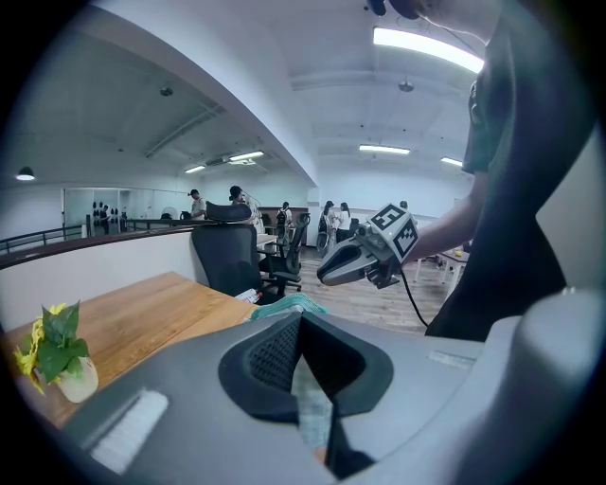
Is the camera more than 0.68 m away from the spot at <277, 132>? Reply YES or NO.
YES.
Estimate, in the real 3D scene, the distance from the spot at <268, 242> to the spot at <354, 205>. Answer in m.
3.08 m.
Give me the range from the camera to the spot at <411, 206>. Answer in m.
3.48 m.
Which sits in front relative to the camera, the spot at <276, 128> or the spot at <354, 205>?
The spot at <276, 128>.
